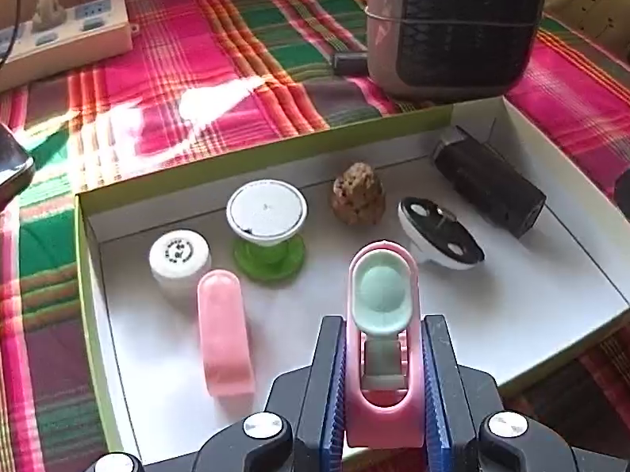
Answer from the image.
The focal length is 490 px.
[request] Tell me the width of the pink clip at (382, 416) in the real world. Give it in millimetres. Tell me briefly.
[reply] The pink clip at (382, 416): about 17mm.
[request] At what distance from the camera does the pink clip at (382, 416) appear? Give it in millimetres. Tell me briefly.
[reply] Close to 96mm.
